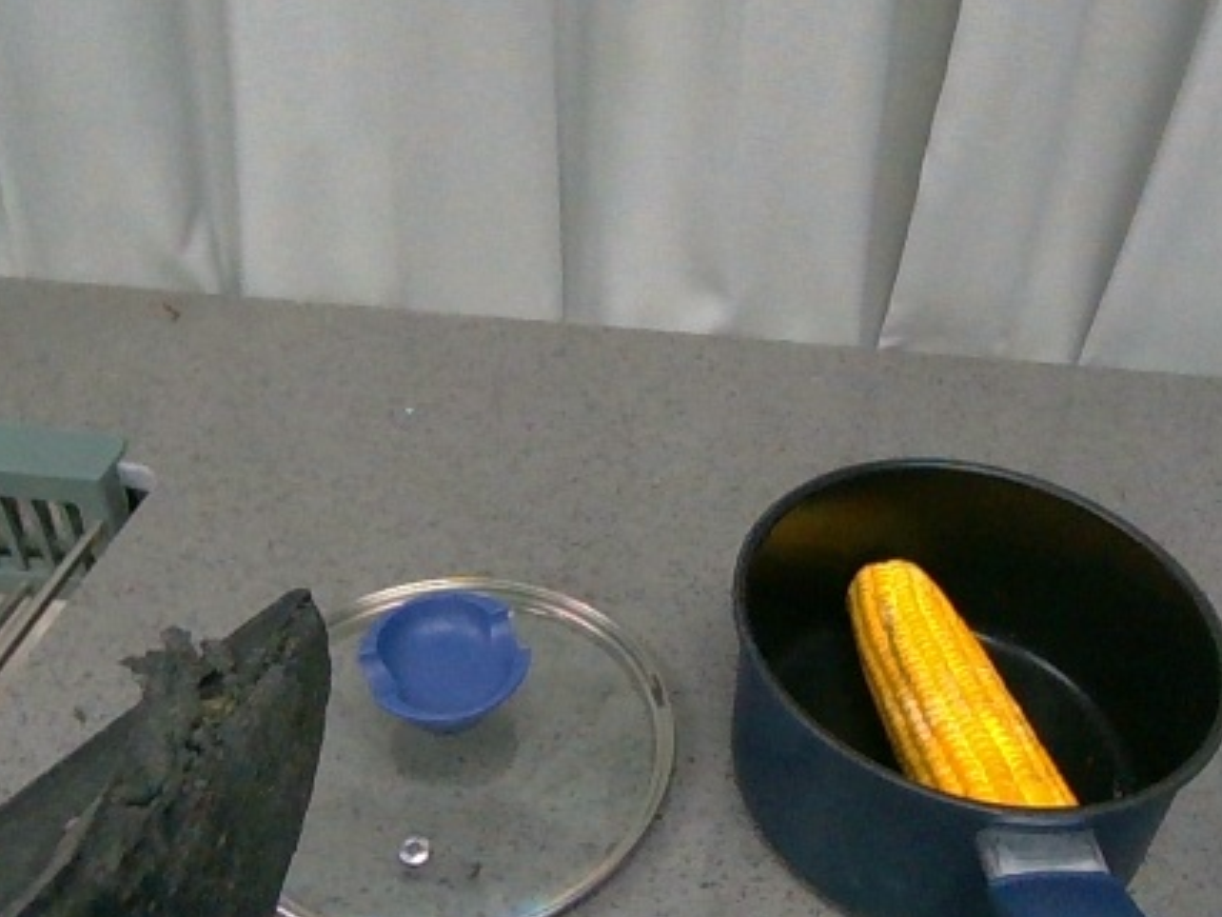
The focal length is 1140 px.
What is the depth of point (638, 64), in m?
0.63
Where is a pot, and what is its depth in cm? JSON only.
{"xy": [1106, 644], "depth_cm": 45.1}
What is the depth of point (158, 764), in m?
0.07
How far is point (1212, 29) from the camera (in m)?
0.58
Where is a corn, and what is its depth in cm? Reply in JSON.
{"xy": [960, 735], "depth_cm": 38.2}
